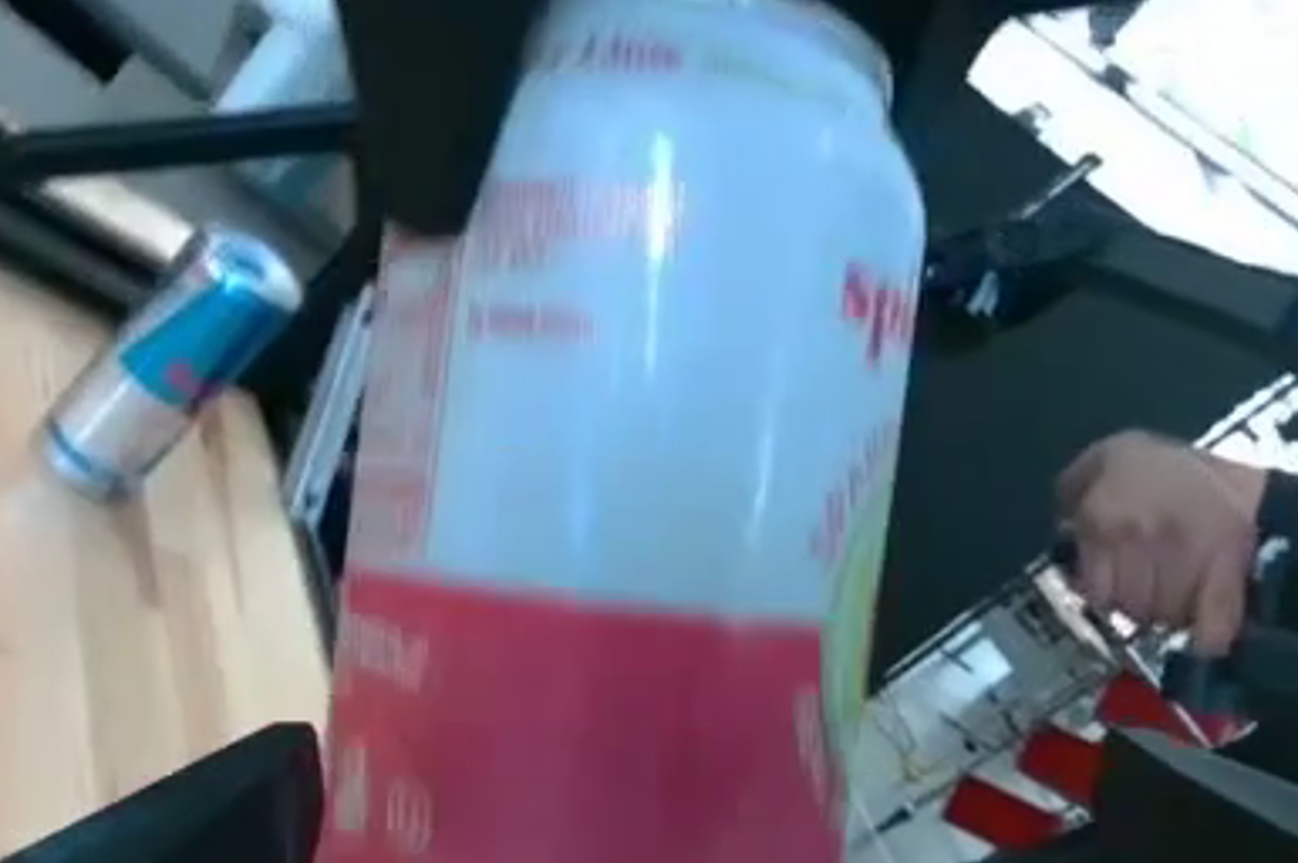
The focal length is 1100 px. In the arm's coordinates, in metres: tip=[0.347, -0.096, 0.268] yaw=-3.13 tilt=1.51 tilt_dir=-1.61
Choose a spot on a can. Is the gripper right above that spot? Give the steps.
Can: at (638, 369)
Spot straight below the gripper: (713, 775)
Offset right in the image: about -0.032 m
Offset up in the image: about 0.014 m
Image right, in the arm's axes = (cos(yaw), sin(yaw)) = (cos(-3.13), sin(-3.13)) = (-1.000, -0.012)
Image up, in the arm's axes = (-sin(yaw), cos(yaw)) = (0.012, -1.000)
Move = offset right * image right + offset up * image up = -0.032 * (-1.000, -0.012) + 0.014 * (0.012, -1.000) = (0.032, -0.014) m
New position = tip + move = (0.347, -0.096) + (0.032, -0.014) = (0.379, -0.110) m
Length of the move = sqrt(0.032^2 + (-0.014)^2) = 0.035 m
Lined up (within 0.02 m)? 0.035 >= 0.02, so no
